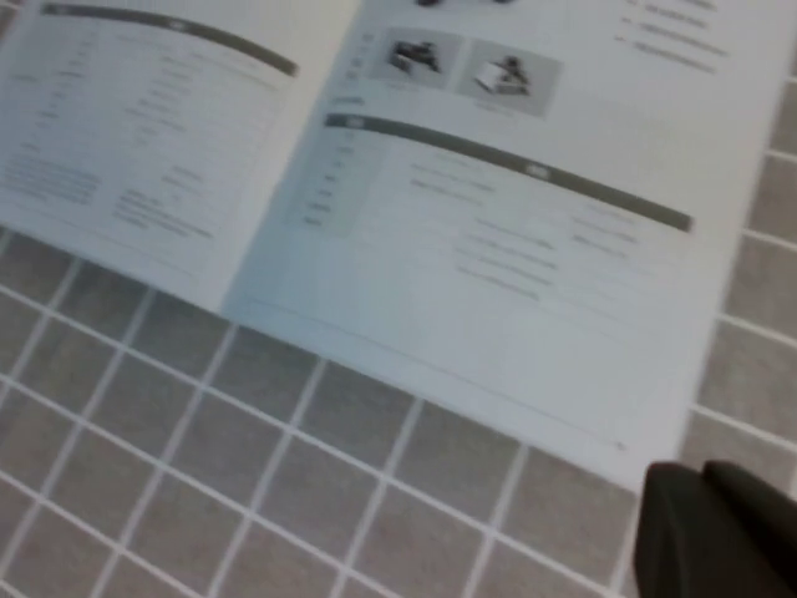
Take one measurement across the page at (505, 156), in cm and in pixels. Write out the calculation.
Physical size ≈ 21.0 cm
Opposite edges: (331, 82), (732, 254)
Size in the image = √((732 - 331)² + (254 - 82)²) = 436 px
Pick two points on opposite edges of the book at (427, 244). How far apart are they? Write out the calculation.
Physical size ≈ 33.0 cm
Opposite edges: (54, 244), (736, 244)
Size in the image = 736 - 54 = 682 px
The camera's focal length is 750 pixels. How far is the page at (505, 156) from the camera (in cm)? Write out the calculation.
Distance = focal length · physical size / size in the image = 750 · 21.0 / 436 = 36.1 cm
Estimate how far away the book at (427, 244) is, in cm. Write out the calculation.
Distance = focal length · physical size / size in the image = 750 · 33.0 / 682 = 36.3 cm
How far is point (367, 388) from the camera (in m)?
0.34
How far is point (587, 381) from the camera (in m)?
0.32
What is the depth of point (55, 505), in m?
0.35
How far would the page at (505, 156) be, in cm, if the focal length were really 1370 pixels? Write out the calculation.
Distance = focal length · physical size / size in the image = 1370 · 21.0 / 436 = 66.0 cm
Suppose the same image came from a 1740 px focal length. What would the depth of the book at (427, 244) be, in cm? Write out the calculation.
Distance = focal length · physical size / size in the image = 1740 · 33.0 / 682 = 84.2 cm
